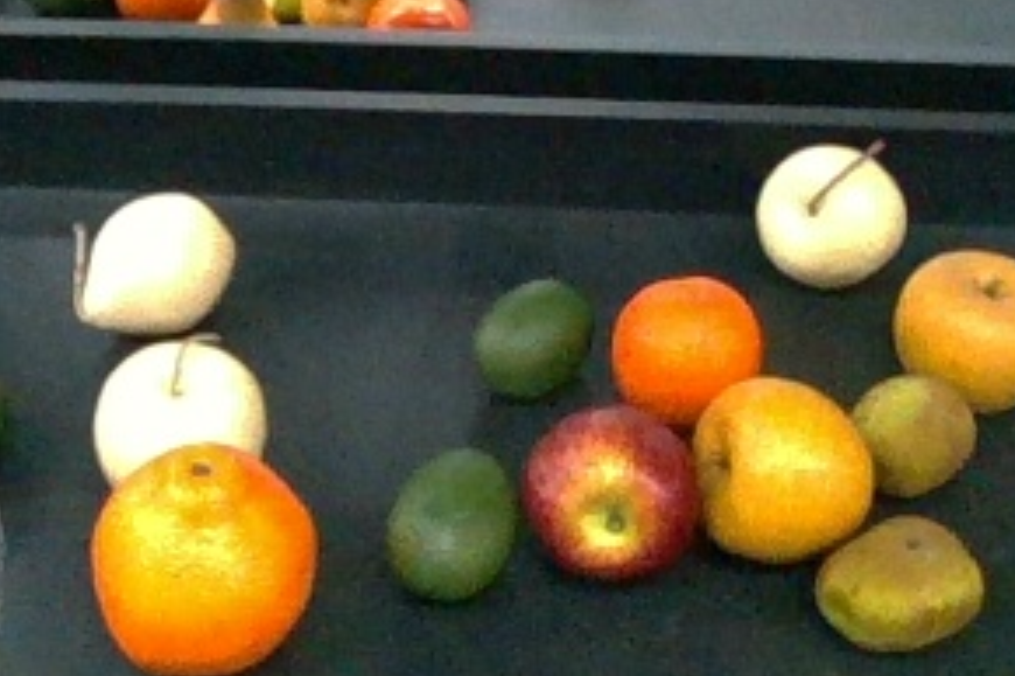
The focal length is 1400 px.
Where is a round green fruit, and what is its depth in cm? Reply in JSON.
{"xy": [453, 527], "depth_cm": 64.4}
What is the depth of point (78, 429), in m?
0.767
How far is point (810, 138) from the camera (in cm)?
90.7
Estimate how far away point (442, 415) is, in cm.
76.5
